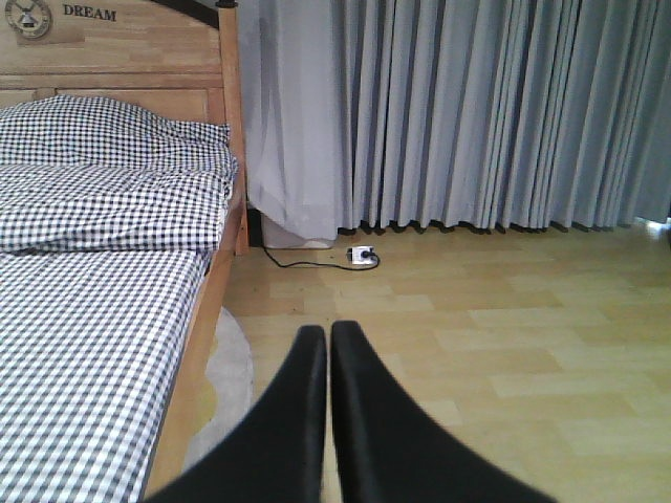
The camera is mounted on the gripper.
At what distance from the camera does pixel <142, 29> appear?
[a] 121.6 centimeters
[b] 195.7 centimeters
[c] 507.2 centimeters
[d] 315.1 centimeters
b
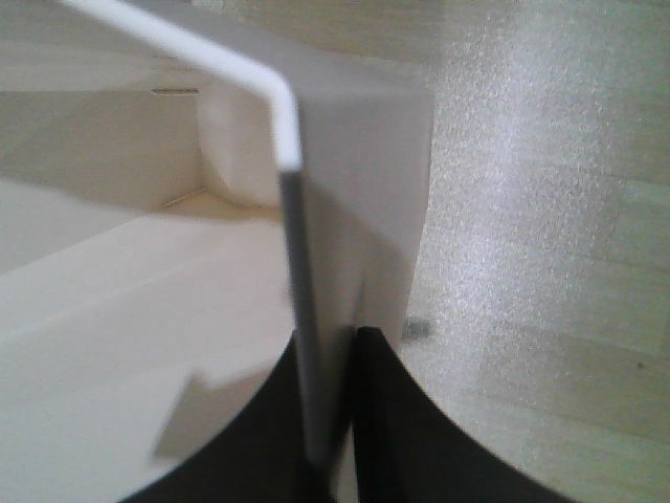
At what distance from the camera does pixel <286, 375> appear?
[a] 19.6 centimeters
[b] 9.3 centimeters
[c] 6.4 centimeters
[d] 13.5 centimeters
b
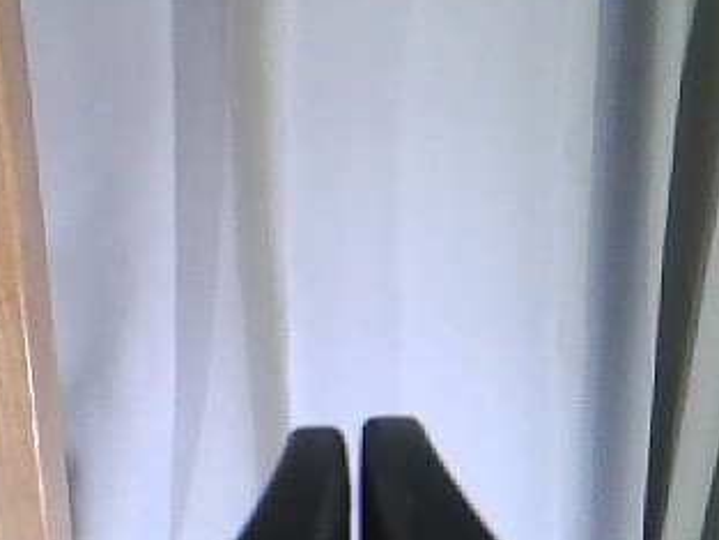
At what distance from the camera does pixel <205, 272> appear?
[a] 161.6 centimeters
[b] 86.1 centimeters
b
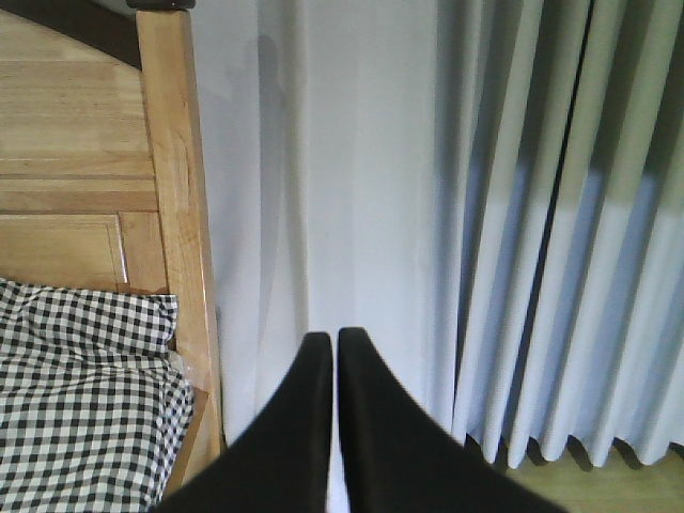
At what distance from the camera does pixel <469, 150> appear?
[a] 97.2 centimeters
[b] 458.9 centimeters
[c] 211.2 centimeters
a
